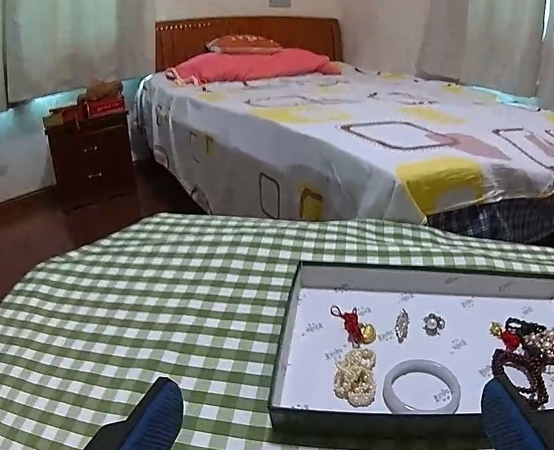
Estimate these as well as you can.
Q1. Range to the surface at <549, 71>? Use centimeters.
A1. 143.6 centimeters

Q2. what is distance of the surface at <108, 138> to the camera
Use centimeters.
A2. 197.1 centimeters

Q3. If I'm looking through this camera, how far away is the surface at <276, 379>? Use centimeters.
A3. 29.9 centimeters

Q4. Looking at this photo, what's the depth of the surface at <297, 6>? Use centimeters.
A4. 259.3 centimeters

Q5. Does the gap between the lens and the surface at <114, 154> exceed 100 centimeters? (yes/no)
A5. yes

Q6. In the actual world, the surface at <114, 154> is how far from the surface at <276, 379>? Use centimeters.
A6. 200.0 centimeters

